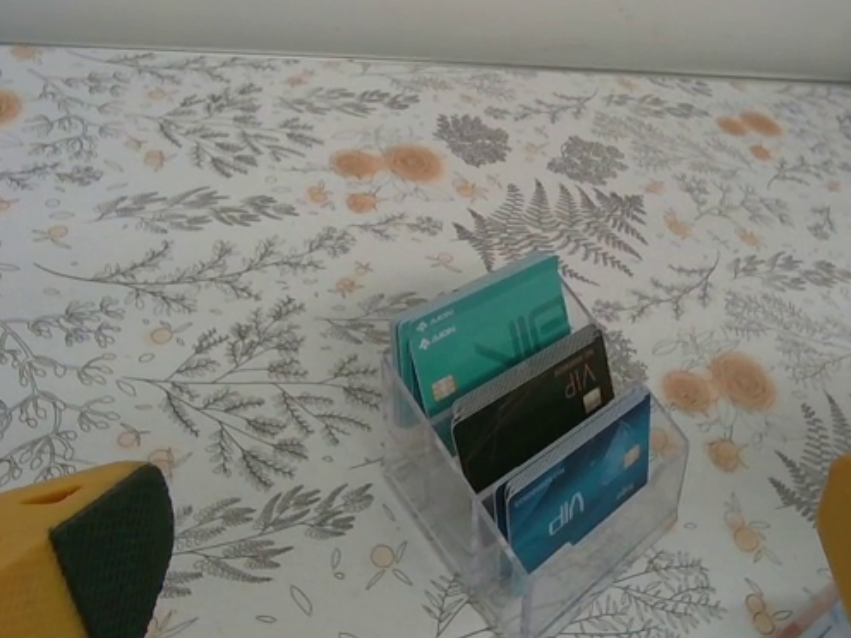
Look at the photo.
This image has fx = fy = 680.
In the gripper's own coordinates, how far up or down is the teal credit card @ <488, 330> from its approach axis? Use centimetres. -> You'd move 8.8 centimetres down.
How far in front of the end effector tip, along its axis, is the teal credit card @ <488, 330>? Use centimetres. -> 17.7 centimetres from the fingertips.
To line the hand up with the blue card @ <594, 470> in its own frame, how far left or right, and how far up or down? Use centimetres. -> The in-plane displacement from the gripper axis to the blue card @ <594, 470> amounts to 4.6 centimetres to the right and 13.9 centimetres down.
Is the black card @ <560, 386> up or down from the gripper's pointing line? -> In the tool frame, the vertical direction toward the black card @ <560, 386> is down.
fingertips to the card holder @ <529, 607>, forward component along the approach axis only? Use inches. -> The card holder @ <529, 607> is 3.8 inches ahead.
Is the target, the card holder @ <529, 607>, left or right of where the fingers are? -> Should be right.
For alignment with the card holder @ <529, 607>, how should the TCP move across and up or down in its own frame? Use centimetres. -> Move the gripper 1.6 centimetres to the right and 15.6 centimetres down.
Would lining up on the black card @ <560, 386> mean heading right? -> yes
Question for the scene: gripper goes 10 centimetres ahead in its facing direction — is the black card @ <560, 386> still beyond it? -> yes
